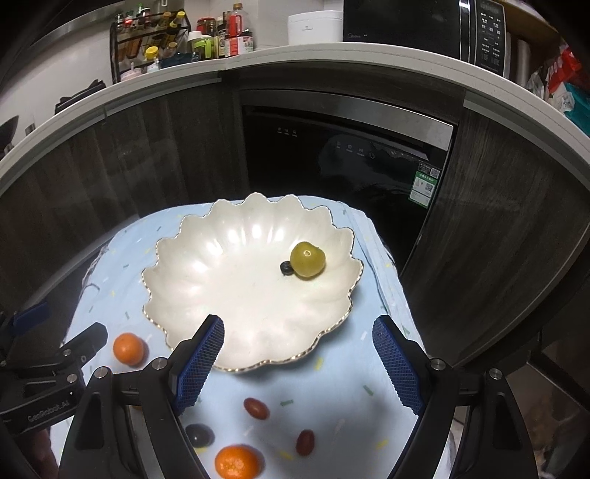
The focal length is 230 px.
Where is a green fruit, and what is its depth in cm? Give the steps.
Location: (307, 259)
Edges: (291, 252), (322, 269)
Size in the image = sqrt((322 - 291)^2 + (269 - 252)^2) = 35 px
Physical size: about 4.8 cm
Depth = focal length * physical size / size in the image = 230 * 4.8 / 35 = 31.5 cm
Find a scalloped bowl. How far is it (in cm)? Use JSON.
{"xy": [236, 295], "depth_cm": 30.7}
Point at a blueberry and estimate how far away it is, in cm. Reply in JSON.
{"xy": [286, 268], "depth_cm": 32.2}
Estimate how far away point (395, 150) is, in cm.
36.8
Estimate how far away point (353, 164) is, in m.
0.45
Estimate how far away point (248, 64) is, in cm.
42.4
